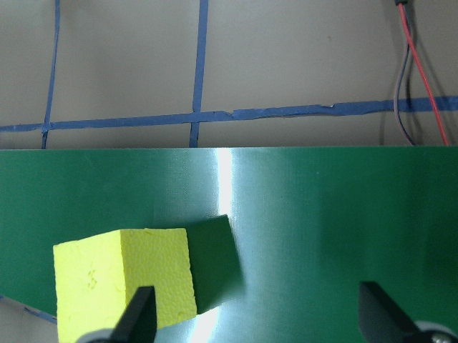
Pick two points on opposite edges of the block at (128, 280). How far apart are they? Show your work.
True span ≈ 9.0 cm
Edges: (56, 291), (191, 272)
Apparent span = sqrt((191 - 56)^2 + (291 - 272)^2) = 136 px
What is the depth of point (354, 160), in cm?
18.1
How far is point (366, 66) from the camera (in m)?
0.251
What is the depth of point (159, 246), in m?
0.211
